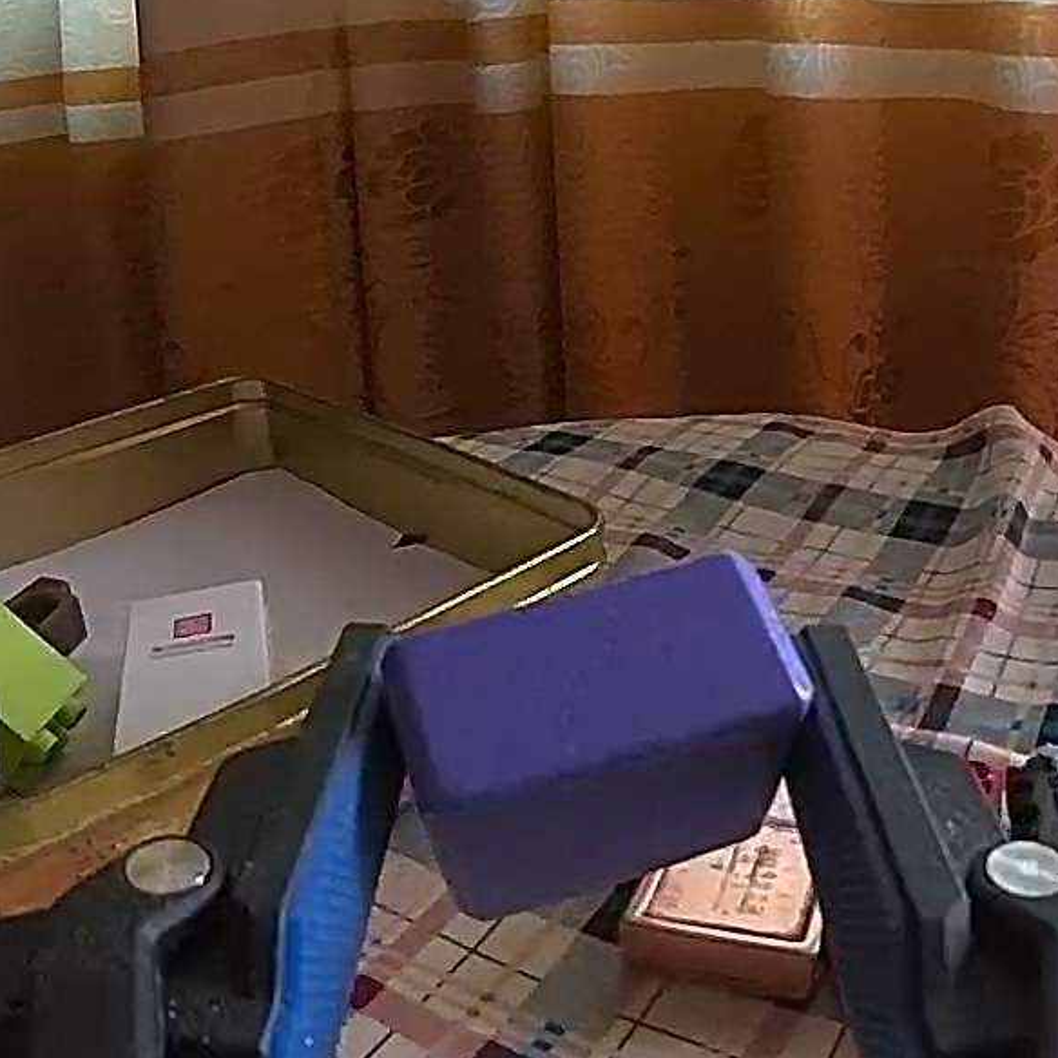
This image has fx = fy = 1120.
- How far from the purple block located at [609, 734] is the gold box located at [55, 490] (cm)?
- 34.2 centimetres
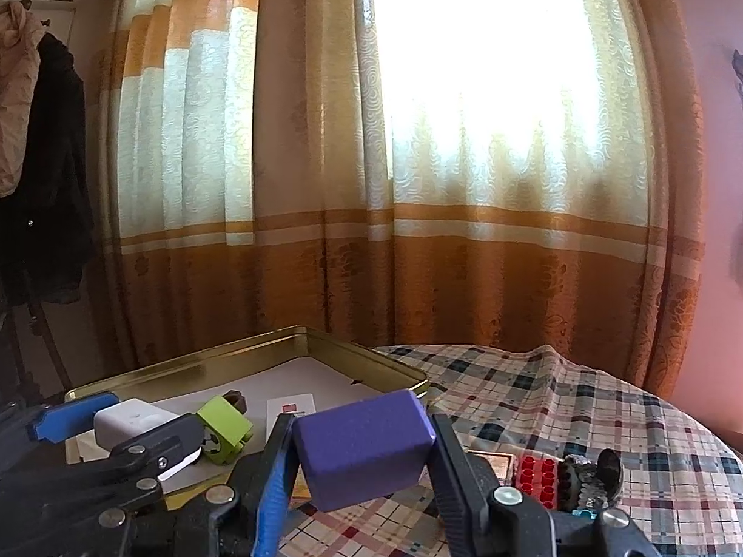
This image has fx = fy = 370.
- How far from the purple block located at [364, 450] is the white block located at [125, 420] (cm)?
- 12.7 centimetres
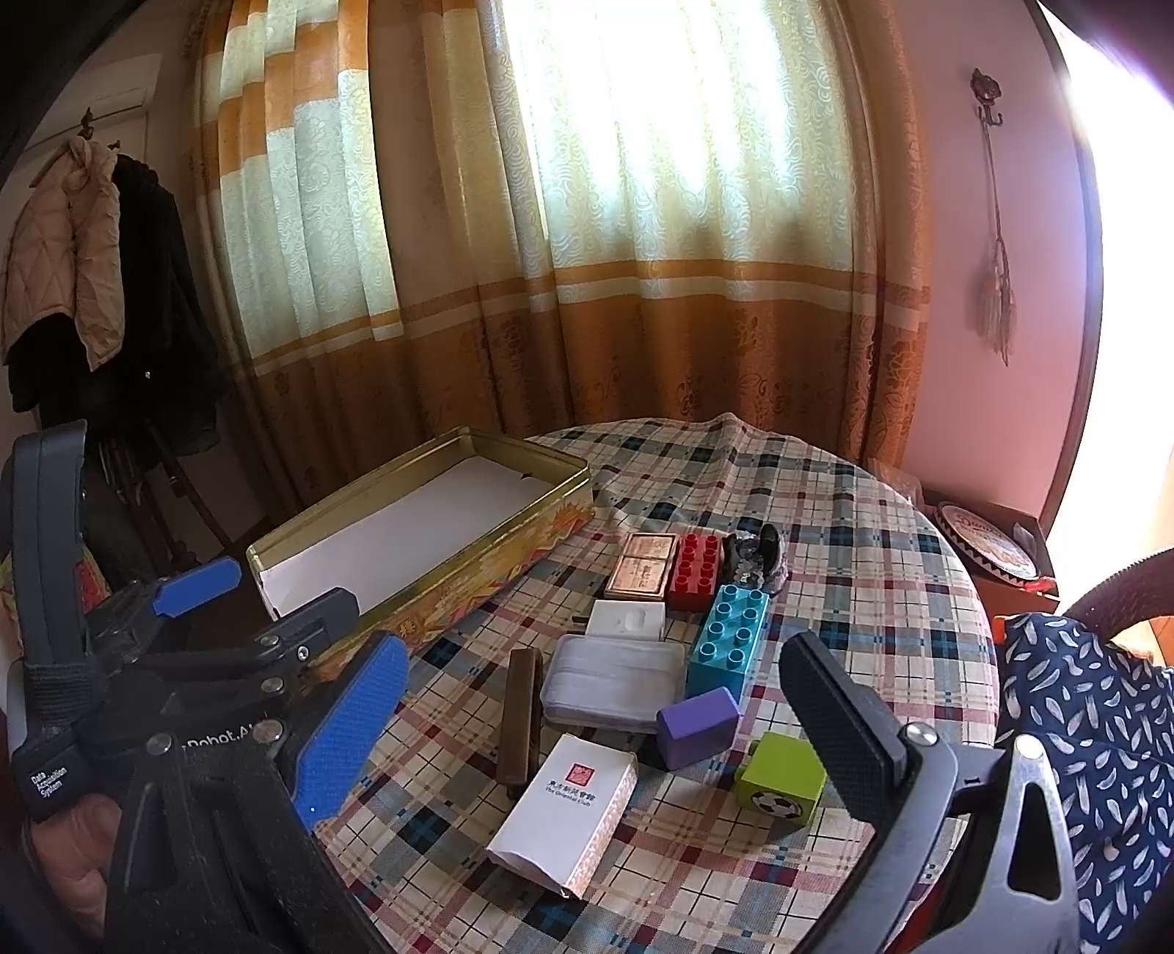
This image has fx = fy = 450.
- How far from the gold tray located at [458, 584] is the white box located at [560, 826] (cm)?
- 19.0 centimetres
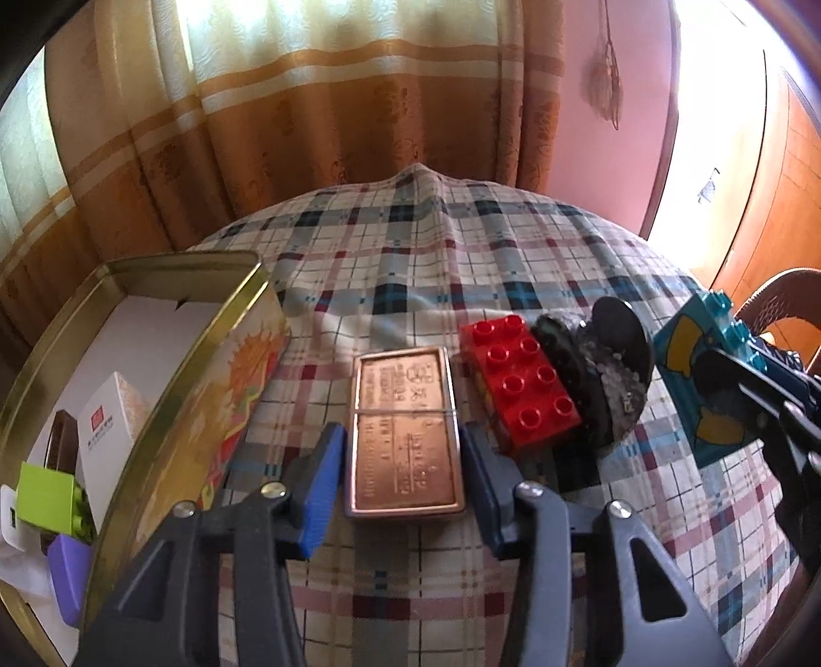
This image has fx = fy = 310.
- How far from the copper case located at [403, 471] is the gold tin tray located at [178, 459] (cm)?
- 8.2 centimetres
